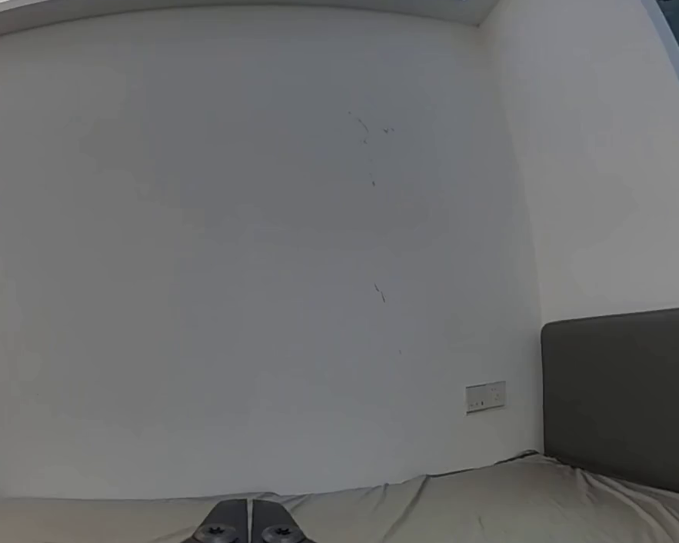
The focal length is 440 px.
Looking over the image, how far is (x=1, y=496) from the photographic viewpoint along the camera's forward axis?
1046 mm

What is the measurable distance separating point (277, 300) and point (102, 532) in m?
0.89

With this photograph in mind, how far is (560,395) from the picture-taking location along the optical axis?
1.46 metres

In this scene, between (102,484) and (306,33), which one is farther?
(306,33)

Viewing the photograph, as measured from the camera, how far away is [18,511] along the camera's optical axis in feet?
3.10

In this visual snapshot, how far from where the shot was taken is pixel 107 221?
4.309ft

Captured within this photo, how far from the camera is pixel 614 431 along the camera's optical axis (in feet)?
3.88

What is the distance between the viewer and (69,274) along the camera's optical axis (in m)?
1.25

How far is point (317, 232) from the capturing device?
1486mm

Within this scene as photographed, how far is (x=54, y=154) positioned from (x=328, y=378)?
124.9cm

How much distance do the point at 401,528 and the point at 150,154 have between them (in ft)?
4.63

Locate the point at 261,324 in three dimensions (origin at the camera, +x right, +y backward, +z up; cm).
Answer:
(-25.0, -138.3, -17.2)

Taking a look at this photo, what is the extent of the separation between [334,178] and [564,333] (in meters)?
0.99

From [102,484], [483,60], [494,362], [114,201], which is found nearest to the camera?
[102,484]

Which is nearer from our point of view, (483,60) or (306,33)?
(306,33)

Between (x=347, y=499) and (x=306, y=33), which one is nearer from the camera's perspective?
(x=347, y=499)

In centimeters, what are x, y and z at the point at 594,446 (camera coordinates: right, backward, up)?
(88.4, -126.2, -55.3)

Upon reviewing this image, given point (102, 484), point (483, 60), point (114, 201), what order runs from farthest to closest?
point (483, 60) > point (114, 201) > point (102, 484)

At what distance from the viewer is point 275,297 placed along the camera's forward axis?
141.1cm

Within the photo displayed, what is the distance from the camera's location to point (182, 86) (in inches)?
57.67

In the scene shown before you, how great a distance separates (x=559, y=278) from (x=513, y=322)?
0.25 meters

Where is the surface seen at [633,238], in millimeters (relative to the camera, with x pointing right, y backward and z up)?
(938, -1213, 119)

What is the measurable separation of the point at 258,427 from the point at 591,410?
112.1cm
